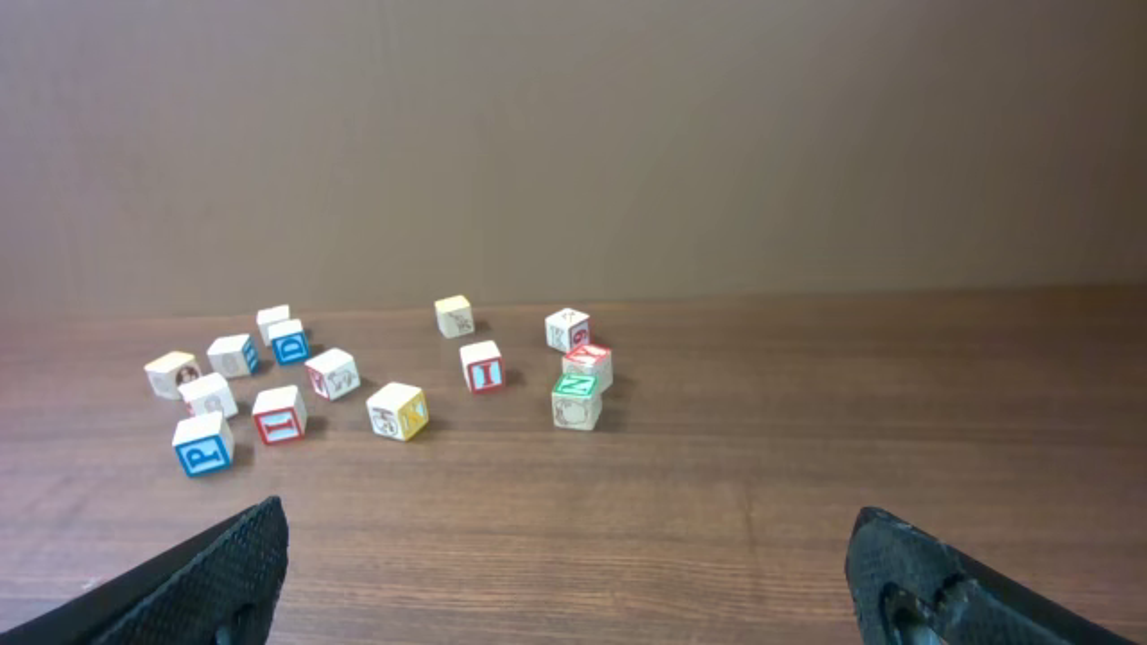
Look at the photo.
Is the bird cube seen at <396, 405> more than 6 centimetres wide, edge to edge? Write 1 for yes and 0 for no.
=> 0
